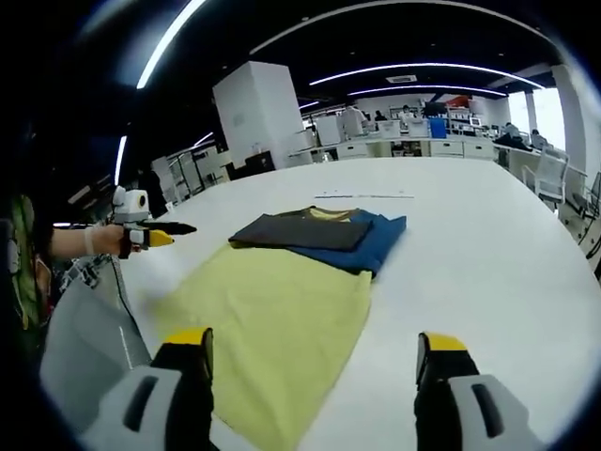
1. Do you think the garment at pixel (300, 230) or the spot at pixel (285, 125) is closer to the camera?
the garment at pixel (300, 230)
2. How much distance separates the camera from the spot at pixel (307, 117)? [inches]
206.8 in
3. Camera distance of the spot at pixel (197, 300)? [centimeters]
28.1 cm
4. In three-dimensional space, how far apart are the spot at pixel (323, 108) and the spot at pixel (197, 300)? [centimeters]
665.4 cm
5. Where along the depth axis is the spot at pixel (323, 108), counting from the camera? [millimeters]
5360 mm
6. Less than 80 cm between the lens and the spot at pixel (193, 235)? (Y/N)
Y
